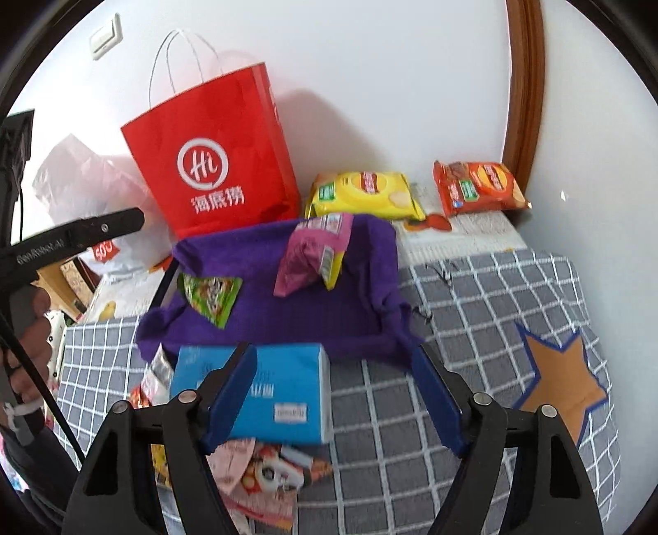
> Distance from camera: which is greater, the spot at pixel [322, 326] or the spot at pixel [325, 399]?
(A) the spot at pixel [322, 326]
(B) the spot at pixel [325, 399]
(A) the spot at pixel [322, 326]
> Of the two, the spot at pixel [250, 184] and the spot at pixel [516, 376], which is closest to the camera?
(A) the spot at pixel [250, 184]
(B) the spot at pixel [516, 376]
(B) the spot at pixel [516, 376]
> As seen in the photo, which lies farther from the camera: the spot at pixel [401, 369] or the spot at pixel [249, 245]?
(A) the spot at pixel [401, 369]
(B) the spot at pixel [249, 245]
(B) the spot at pixel [249, 245]
> Can you estimate how far the spot at pixel [250, 184] is from the spot at pixel [401, 369]?
(A) 47.7 in
(B) 12.3 in
(C) 24.3 in
(B) 12.3 in
> Between the spot at pixel [322, 326] and the spot at pixel [325, 399], how far is it?
(A) 8.3 in
(B) 0.8 in
(C) 1.8 in
(D) 3.9 in
(D) 3.9 in
> Estimate the true distance between the spot at pixel [249, 245] and the spot at pixel [516, 376].
(A) 7.5 in
(B) 3.5 in
(C) 16.1 in
(C) 16.1 in
> Where along the depth axis is the spot at pixel [357, 497], counting from the camera?
(A) 1.8 in
(B) 3.4 in
(C) 6.5 in
(C) 6.5 in
